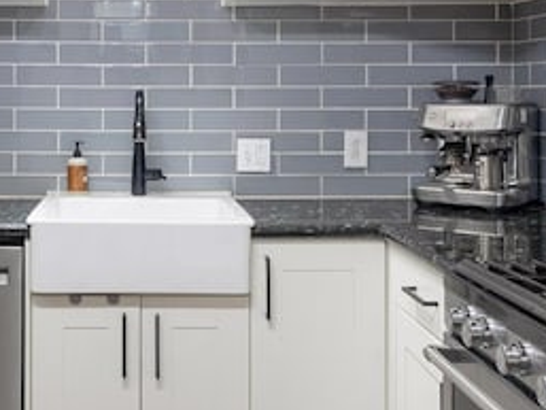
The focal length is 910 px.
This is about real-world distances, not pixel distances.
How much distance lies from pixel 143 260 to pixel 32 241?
0.95 ft

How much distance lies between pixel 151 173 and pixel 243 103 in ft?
1.24

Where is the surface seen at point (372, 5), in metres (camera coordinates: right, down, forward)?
(0.32, -0.65, 2.96)

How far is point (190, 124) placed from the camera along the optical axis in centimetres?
293

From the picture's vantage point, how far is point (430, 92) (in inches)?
119

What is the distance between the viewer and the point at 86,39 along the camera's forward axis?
9.36 ft

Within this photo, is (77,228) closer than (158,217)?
Yes

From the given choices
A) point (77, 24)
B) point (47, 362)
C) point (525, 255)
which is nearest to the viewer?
point (525, 255)

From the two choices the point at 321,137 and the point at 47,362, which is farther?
the point at 321,137

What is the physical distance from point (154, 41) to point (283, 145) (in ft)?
1.78

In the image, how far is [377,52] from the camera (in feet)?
9.83

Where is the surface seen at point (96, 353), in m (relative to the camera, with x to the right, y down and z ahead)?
(-0.46, 0.39, 2.37)

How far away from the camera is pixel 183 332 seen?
2.41 m

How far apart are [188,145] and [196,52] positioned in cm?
31

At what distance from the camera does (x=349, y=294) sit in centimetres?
247

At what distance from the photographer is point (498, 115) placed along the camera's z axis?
2.62 m

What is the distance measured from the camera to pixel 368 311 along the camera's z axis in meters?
2.47

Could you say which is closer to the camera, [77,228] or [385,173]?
[77,228]

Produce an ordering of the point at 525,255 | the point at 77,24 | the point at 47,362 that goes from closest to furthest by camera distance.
the point at 525,255 < the point at 47,362 < the point at 77,24

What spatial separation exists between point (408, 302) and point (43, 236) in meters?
0.92

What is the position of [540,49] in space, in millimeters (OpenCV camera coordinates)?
(800, -475, 2878)

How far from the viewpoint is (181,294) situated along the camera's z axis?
2.38 m

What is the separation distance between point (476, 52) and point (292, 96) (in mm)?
614
